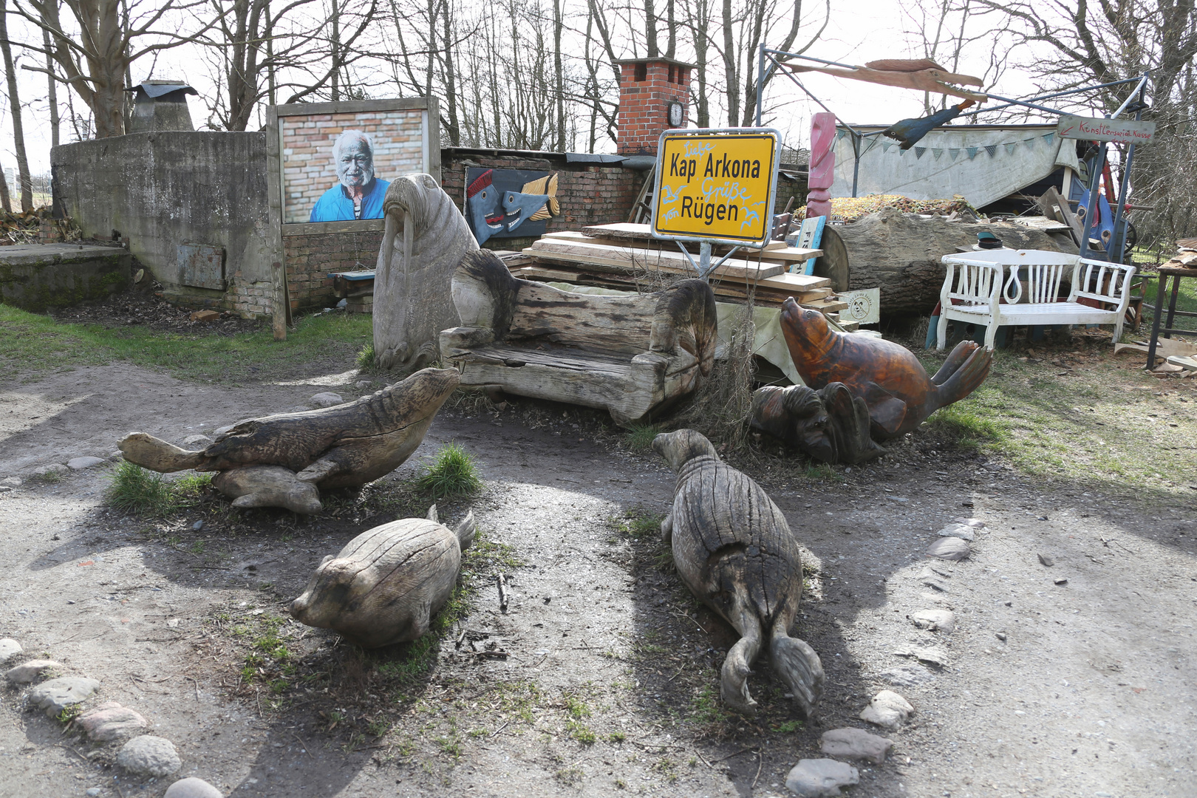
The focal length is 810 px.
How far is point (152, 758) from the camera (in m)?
2.256
